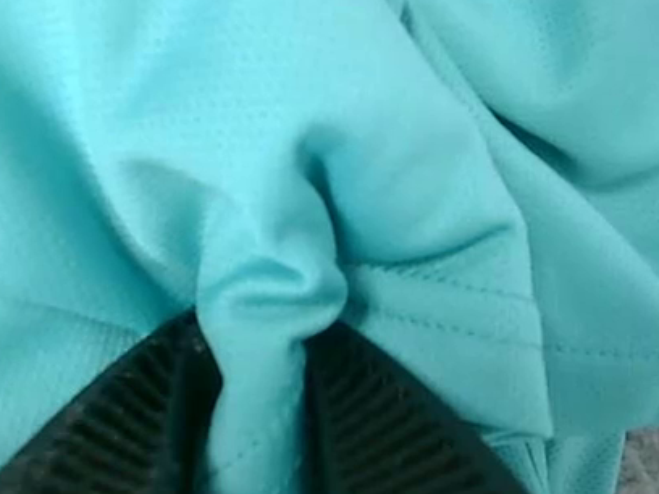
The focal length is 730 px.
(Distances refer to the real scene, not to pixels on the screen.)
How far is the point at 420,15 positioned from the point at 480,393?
0.204ft

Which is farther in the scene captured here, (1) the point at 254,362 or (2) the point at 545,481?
(2) the point at 545,481

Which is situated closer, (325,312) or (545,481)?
(325,312)

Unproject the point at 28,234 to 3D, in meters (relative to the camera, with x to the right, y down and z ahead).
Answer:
(-0.046, -0.002, 0.111)

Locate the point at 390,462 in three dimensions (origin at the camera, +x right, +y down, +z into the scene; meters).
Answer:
(0.008, 0.027, 0.094)

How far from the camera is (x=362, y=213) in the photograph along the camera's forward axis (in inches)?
4.54

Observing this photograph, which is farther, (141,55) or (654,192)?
(654,192)

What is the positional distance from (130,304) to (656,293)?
89 mm

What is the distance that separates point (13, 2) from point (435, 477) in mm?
87

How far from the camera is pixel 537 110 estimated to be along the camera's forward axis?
0.122 metres

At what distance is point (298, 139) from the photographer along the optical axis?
10.5 cm

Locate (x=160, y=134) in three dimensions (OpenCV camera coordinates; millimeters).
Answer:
(-25, -16, 106)

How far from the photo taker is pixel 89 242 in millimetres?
115

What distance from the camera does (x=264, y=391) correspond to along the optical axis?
111mm

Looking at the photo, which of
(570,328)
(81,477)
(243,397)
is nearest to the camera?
(81,477)

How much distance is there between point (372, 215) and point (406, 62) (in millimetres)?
24

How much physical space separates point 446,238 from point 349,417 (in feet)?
0.110

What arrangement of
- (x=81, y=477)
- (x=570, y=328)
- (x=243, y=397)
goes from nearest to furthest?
1. (x=81, y=477)
2. (x=243, y=397)
3. (x=570, y=328)

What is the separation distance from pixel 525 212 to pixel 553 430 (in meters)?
0.042

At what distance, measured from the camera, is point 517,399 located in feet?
0.404

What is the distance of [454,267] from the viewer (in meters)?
0.121

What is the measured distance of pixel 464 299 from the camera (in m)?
0.122

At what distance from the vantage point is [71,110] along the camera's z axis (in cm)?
10.8
